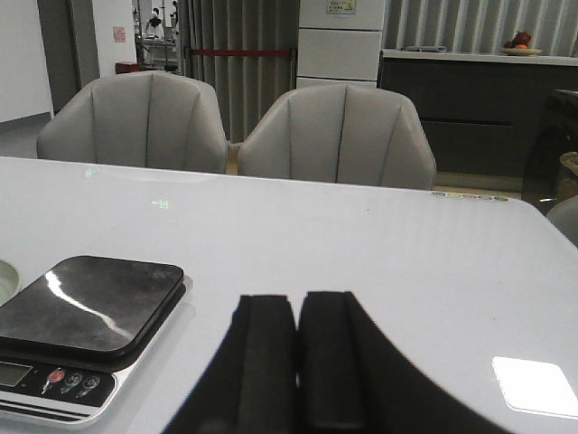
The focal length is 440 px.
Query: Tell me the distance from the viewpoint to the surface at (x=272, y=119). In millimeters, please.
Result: approx. 1149 mm
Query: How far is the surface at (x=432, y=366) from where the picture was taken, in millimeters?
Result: approx. 406 mm
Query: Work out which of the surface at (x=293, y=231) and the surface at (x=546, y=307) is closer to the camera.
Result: the surface at (x=546, y=307)
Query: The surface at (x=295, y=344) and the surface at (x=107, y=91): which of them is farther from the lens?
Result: the surface at (x=107, y=91)
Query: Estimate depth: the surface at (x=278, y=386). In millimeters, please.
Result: approx. 87 mm
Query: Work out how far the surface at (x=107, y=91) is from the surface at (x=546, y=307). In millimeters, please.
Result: approx. 1136 mm
